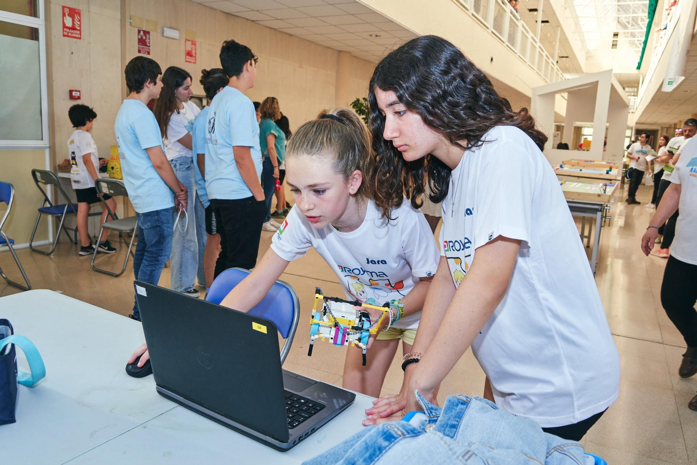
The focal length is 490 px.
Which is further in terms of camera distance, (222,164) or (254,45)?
(254,45)

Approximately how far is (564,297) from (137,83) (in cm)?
283

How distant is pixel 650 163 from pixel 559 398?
1843 cm

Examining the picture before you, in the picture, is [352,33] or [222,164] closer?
[222,164]

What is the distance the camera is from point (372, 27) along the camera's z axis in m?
7.13

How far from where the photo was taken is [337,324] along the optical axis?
44.3 inches

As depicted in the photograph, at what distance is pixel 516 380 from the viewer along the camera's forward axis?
3.37 feet

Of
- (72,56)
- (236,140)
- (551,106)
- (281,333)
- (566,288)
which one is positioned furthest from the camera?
(551,106)

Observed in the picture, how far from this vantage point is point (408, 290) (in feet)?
4.95

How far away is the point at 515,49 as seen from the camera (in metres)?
12.7

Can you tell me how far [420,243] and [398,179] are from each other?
22 centimetres

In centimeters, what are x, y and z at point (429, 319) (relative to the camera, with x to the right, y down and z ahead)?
(19, 21, 118)

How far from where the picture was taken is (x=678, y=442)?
2215 mm

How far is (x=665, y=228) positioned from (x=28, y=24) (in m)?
6.90

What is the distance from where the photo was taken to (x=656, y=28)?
15.2 metres

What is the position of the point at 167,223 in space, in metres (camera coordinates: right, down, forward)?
(-1.16, -0.06, 3.18)

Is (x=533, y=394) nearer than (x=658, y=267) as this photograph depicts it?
Yes

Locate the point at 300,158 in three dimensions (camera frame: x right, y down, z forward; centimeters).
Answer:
(-12, -19, 125)

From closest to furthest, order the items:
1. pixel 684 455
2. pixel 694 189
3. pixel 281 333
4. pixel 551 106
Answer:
pixel 281 333 → pixel 684 455 → pixel 694 189 → pixel 551 106

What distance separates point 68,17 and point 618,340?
571cm

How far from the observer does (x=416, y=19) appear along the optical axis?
737 centimetres

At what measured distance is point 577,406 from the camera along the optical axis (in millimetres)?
983

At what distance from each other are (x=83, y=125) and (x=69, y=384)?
4307 mm
